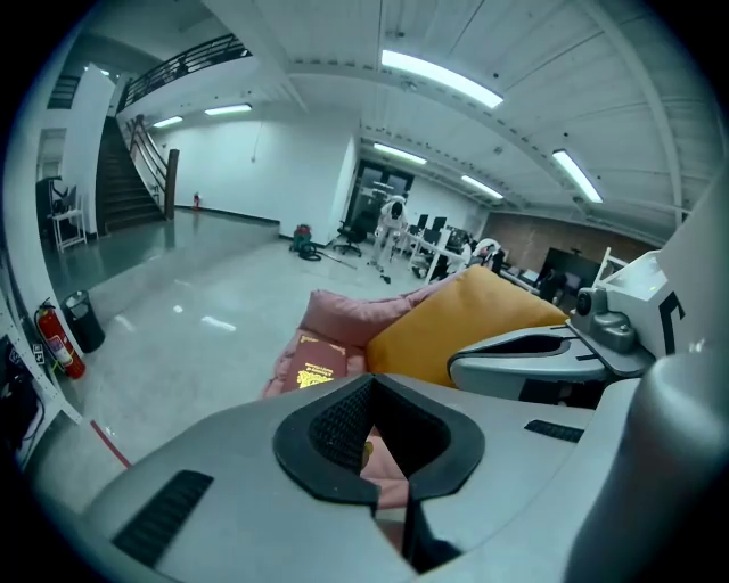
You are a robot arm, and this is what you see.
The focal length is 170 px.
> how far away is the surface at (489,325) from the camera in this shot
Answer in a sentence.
Its depth is about 34cm.
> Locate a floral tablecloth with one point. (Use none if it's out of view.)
none
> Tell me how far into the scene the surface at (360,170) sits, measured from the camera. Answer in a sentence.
I'd estimate 413cm.
